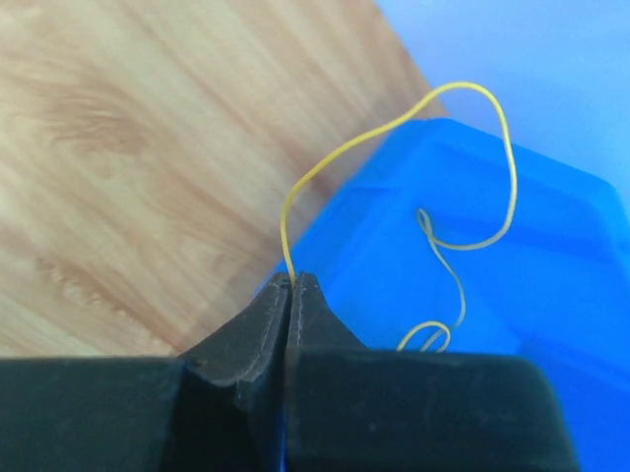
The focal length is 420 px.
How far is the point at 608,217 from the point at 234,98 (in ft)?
0.522

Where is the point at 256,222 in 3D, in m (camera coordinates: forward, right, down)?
(0.209, -0.029, -0.007)

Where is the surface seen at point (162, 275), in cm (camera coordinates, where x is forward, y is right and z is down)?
(19.2, -7.0, 1.8)

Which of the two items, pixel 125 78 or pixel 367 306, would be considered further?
pixel 367 306

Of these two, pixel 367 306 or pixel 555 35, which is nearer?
pixel 555 35

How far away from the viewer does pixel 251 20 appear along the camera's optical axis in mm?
189

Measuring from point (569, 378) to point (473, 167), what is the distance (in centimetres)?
20.5

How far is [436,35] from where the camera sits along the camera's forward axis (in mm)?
213

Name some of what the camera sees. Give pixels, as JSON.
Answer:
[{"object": "yellow wire", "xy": [285, 241]}]

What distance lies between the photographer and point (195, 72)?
181 mm

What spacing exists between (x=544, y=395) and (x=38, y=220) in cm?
18.3

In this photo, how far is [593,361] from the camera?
0.896 feet

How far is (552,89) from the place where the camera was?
19.7 centimetres

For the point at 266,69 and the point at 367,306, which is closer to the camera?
the point at 266,69

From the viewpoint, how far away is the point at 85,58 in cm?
16.1

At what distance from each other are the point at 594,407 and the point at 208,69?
0.309 meters

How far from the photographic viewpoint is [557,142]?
222 mm

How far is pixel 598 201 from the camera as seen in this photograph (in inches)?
5.99
